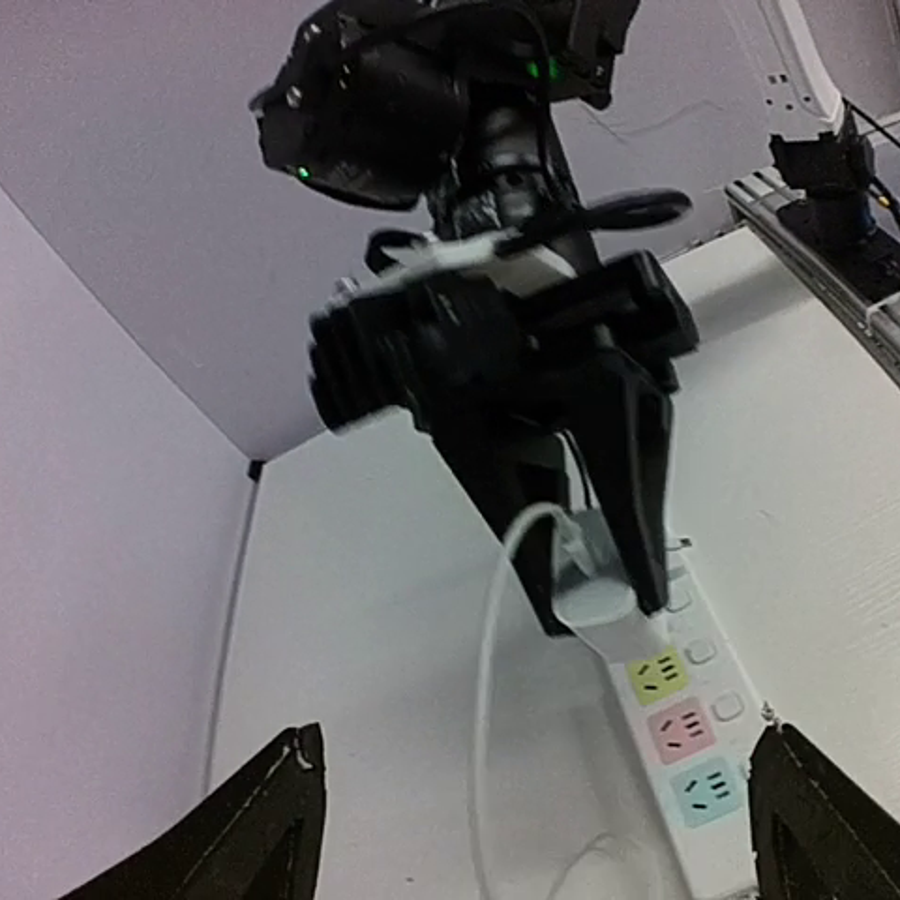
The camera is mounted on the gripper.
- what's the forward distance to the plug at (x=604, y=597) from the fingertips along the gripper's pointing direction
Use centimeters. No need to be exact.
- I'd say 9cm.
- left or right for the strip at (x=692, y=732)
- I'd say right.
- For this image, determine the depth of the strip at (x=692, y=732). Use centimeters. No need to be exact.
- It's 34cm away.
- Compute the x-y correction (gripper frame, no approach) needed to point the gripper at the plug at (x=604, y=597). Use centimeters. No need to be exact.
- It's 2cm to the right and 4cm down.
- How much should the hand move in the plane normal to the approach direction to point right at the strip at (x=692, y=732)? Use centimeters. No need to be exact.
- Shift 9cm to the right and 21cm down.
